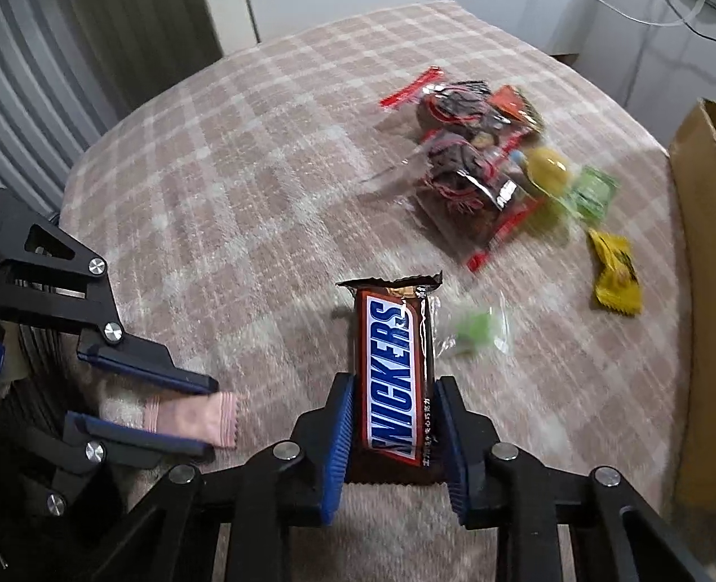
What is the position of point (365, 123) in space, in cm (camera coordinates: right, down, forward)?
(0.3, -10.2, 19.5)

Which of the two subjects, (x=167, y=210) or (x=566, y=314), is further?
(x=167, y=210)

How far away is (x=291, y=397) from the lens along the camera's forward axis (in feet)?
0.419

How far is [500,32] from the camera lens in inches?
10.07

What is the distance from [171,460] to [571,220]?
0.217 metres

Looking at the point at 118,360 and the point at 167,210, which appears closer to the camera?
the point at 118,360

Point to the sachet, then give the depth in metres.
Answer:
[191, 418], 0.126 metres

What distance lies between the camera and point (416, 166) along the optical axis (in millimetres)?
174

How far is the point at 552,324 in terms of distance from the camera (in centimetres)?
13.0

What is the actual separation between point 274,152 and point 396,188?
0.253ft

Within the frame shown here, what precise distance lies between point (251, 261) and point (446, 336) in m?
0.093

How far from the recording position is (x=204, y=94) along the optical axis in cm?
24.2

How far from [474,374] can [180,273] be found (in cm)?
14.4

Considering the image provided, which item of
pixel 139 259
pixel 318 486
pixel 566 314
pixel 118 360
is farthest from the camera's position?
pixel 139 259

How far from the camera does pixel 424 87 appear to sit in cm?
18.3

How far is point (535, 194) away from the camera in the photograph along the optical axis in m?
0.143

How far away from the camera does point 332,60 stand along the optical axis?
242 mm

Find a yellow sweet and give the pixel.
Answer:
(617, 274)

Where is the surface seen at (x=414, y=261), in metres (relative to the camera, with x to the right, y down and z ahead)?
(0.024, -0.013, 0.149)
